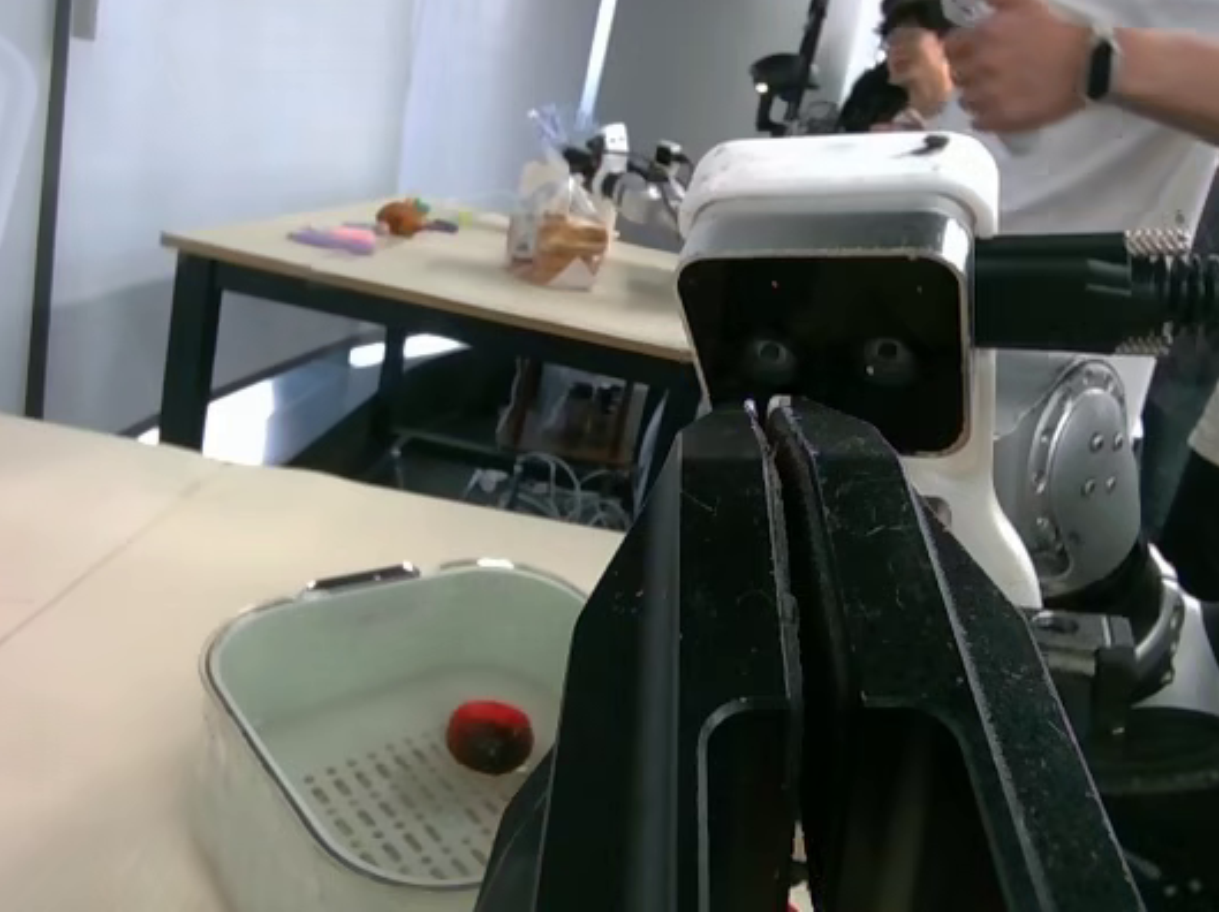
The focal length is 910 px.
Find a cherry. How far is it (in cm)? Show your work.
Location: (487, 738)
Opposite edges: (445, 738), (533, 738)
Size in pixels = 533 - 445 = 88 px
Real size ≈ 3.4 cm
Depth = focal length · real size / size in pixels = 910 · 3.4 / 88 = 35.2 cm
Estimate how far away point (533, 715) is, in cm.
38.3
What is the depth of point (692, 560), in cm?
6.5
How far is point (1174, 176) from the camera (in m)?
0.852
